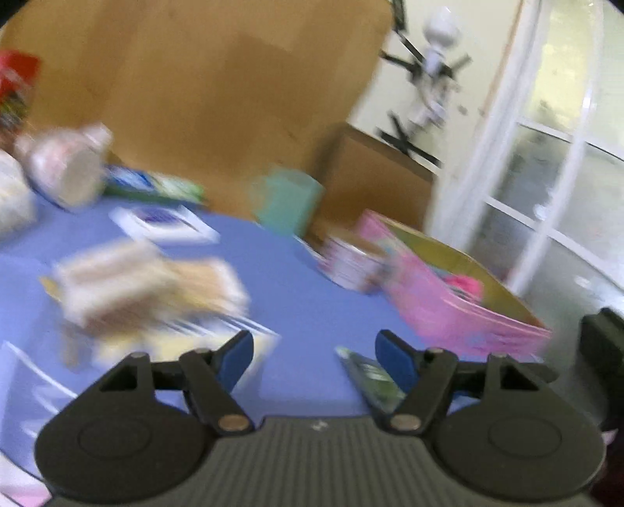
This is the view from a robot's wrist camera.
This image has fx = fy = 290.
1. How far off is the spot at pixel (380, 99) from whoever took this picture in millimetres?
522
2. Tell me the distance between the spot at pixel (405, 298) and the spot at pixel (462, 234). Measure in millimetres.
533
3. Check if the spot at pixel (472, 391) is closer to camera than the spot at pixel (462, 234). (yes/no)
Yes
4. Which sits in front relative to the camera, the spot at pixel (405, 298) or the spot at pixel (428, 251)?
spot at pixel (405, 298)
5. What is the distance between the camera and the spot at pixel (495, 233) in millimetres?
683
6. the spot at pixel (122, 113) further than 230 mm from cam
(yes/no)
Yes
